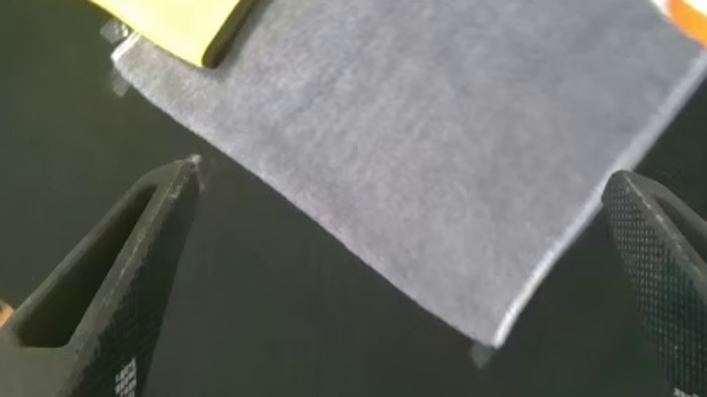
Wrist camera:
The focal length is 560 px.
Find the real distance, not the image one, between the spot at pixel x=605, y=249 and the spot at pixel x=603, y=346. 0.064 m
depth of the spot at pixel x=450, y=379 0.368 m
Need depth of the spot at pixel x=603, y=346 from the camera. 0.362 m
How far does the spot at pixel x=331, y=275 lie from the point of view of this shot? 0.379 m
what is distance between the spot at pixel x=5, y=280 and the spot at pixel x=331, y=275 0.237 m
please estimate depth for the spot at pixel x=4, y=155 0.403 m
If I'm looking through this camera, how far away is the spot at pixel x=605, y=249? 0.366 m
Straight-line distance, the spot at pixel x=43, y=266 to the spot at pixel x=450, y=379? 0.298 m
